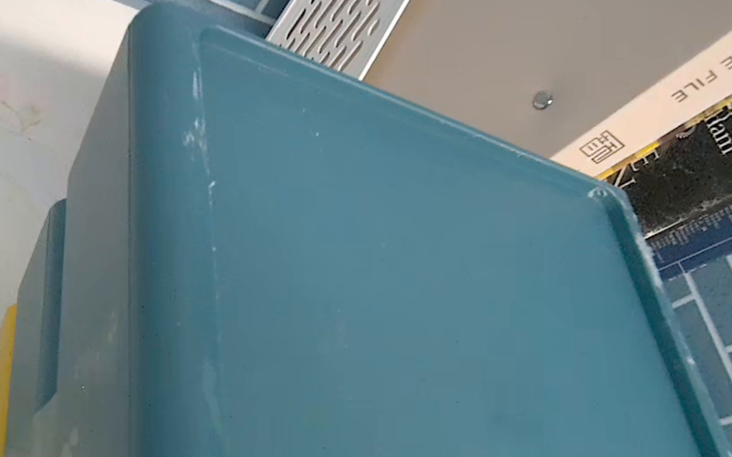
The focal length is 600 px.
Checking: how far is the spot at pixel (584, 118) from my camera right now? No need to be exact.
Answer:
30 cm
Checking: how far is the spot at pixel (559, 169) from my camera right now? No need to be exact.
Answer:
23 cm
Checking: how far is the spot at pixel (658, 167) from my camera right now? No need to be exact.
Answer:
48 cm
Checking: how far is the spot at pixel (352, 448) from my camera right now? No need to be exact.
Answer:
12 cm
